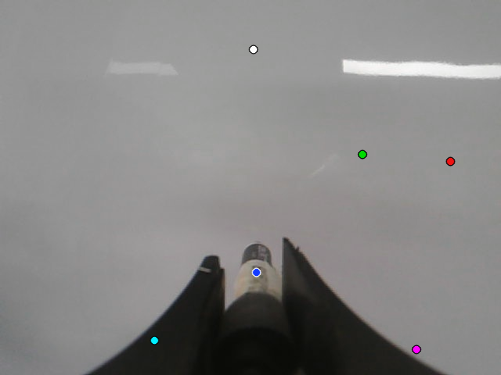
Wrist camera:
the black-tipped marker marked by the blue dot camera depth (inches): 3.9
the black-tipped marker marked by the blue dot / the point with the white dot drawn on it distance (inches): 7.6
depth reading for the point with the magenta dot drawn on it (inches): 10.5
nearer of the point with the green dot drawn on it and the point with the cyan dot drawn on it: point with the cyan dot drawn on it
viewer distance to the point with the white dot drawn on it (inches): 10.2
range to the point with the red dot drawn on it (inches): 9.6
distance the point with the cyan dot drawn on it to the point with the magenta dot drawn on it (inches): 10.0
